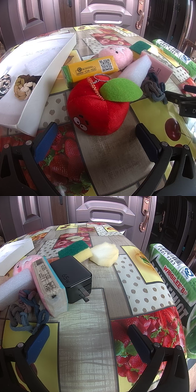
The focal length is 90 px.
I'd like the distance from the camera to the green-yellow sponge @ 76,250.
Its depth is about 15.3cm.

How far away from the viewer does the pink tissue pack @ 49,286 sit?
The depth is 8.3cm.

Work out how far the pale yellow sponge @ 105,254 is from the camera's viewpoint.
It's about 18.2cm away.

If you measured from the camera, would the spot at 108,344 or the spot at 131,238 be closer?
I'd say the spot at 108,344.

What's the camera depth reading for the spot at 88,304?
Approximately 13.3cm.

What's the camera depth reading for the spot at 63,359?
Roughly 8.2cm from the viewpoint.

